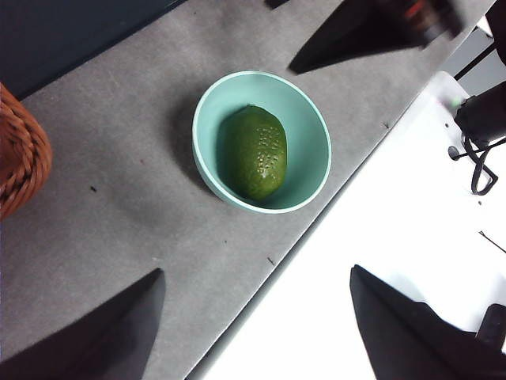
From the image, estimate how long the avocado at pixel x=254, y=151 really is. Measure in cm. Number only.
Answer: 8.1
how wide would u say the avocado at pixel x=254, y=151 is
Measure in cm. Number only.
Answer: 5.0
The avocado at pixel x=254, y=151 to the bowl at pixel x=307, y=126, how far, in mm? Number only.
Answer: 68
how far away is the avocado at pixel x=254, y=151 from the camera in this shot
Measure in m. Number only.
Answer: 0.283
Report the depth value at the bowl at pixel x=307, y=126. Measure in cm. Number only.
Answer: 32.4
